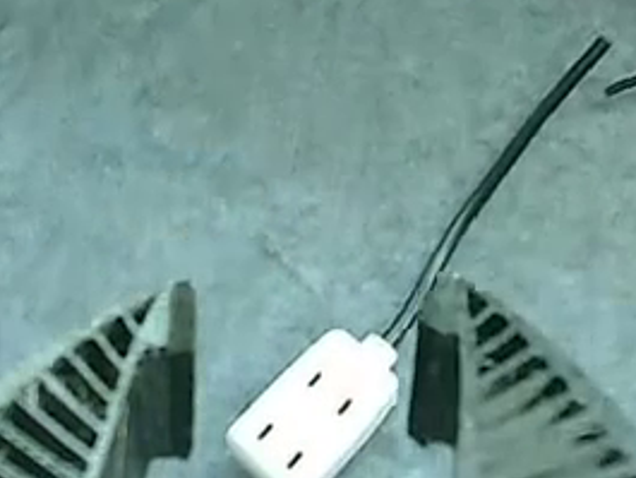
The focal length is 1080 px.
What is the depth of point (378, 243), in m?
0.361
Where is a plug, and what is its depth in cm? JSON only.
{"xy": [310, 421], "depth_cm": 32.7}
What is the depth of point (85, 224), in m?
0.372
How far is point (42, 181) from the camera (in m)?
0.381
